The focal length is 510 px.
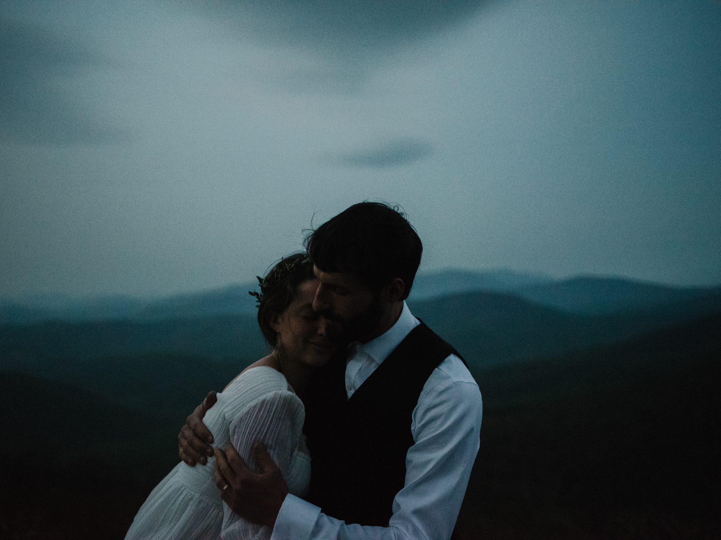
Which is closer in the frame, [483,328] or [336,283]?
[336,283]

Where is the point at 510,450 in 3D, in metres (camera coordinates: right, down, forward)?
(0.75, 0.90, 2.56)

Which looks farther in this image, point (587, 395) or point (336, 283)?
point (587, 395)

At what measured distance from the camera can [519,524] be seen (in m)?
2.40

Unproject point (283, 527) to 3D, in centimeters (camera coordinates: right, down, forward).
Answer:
(-16, 54, 106)

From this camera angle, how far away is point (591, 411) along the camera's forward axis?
101 inches

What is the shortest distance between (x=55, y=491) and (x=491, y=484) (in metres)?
2.12

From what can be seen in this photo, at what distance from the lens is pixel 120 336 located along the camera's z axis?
292cm

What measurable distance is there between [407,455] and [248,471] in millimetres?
357

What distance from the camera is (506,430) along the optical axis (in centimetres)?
262

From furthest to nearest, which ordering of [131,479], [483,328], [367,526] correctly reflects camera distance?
[483,328] > [131,479] > [367,526]

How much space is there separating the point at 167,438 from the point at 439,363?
2.02 meters

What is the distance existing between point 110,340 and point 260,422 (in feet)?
7.10

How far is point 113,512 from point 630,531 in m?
2.40

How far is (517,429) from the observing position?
8.57 ft

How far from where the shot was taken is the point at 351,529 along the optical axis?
1.09m

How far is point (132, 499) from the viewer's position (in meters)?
2.50

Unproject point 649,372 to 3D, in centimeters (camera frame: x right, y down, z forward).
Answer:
(146, 52, 263)

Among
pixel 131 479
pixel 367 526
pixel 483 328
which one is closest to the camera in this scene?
pixel 367 526

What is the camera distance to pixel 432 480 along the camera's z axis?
111 centimetres

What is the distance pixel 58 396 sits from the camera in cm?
271

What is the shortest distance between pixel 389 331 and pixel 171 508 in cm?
70

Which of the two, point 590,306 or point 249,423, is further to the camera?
point 590,306
